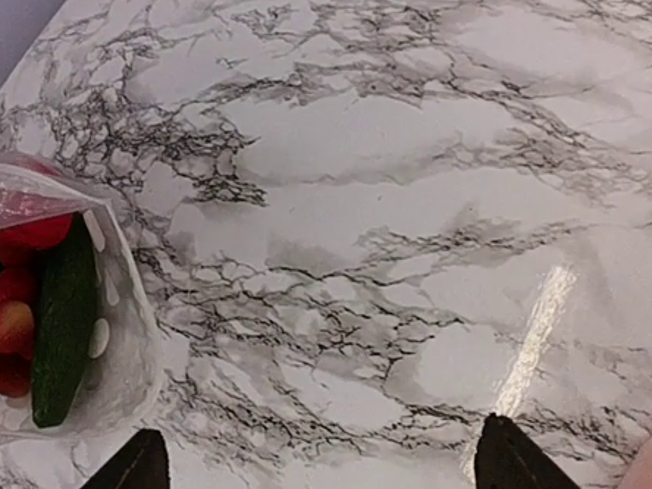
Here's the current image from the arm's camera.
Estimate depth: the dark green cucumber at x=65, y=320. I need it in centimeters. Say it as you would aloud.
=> Thirty-two centimetres.
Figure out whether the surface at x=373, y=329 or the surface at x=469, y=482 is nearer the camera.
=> The surface at x=469, y=482.
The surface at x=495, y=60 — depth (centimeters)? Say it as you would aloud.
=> Thirty-one centimetres.
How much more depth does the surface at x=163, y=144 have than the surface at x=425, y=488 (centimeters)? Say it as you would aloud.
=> Seventeen centimetres.
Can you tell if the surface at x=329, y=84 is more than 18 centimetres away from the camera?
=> Yes.
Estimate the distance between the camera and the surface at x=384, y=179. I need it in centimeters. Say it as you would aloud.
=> Thirty-one centimetres.
